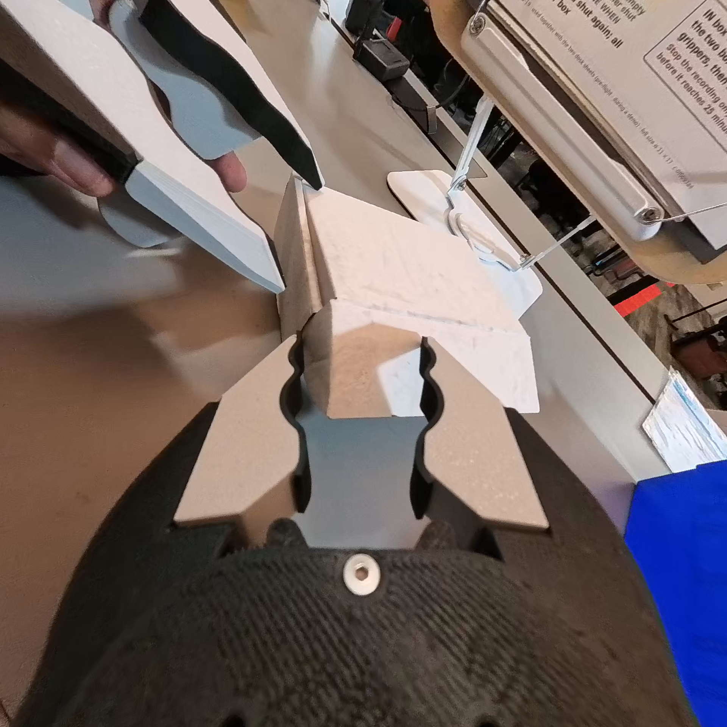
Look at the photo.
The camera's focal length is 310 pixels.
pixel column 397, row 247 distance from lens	0.189 meters
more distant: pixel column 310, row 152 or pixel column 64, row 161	pixel column 310, row 152
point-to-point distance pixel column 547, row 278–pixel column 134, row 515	0.540 meters
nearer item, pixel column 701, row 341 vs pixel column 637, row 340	pixel column 637, row 340
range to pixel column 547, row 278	0.463 meters
